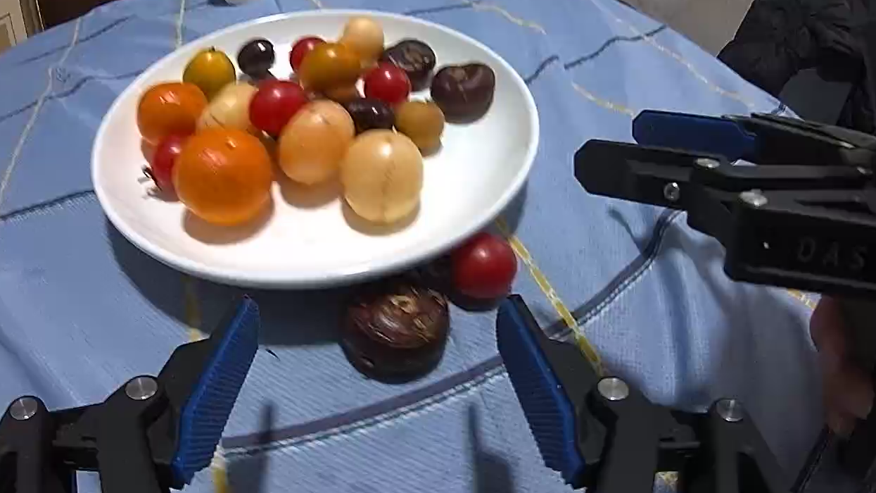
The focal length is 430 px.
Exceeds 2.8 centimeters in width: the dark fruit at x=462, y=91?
yes
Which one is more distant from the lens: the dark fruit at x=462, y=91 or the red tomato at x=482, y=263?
the dark fruit
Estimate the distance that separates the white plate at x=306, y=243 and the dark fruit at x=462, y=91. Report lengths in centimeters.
13.1 centimeters
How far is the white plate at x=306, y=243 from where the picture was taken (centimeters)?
19.6 centimeters
